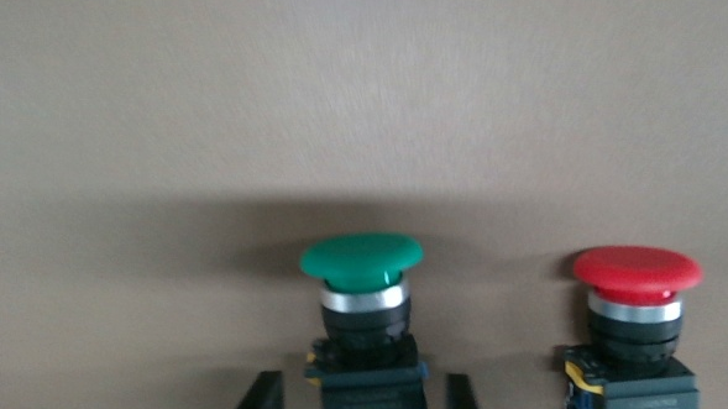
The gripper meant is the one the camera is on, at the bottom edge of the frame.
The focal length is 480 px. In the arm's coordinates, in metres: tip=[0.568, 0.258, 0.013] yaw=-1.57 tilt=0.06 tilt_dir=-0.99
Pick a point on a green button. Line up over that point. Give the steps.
Green button: at (362, 354)
Spot straight below the gripper: (367, 399)
Error right in the image ≈ -0.001 m
Error up in the image ≈ 0.018 m
Image right, in the arm's axes = (cos(yaw), sin(yaw)) = (cos(-1.57), sin(-1.57)) = (0.001, -1.000)
Image up, in the arm's axes = (-sin(yaw), cos(yaw)) = (1.000, 0.001)
Move = error right × image right + error up × image up = -0.001 × (0.001, -1.000) + 0.018 × (1.000, 0.001) = (0.018, 0.001) m
Target = tip + move = (0.568, 0.258) + (0.018, 0.001) = (0.586, 0.259) m
Distance to move = √(0.018² + 0.001²) = 0.018 m
Lined up before moving (within 0.02 m)? 0.018 < 0.02, so yes
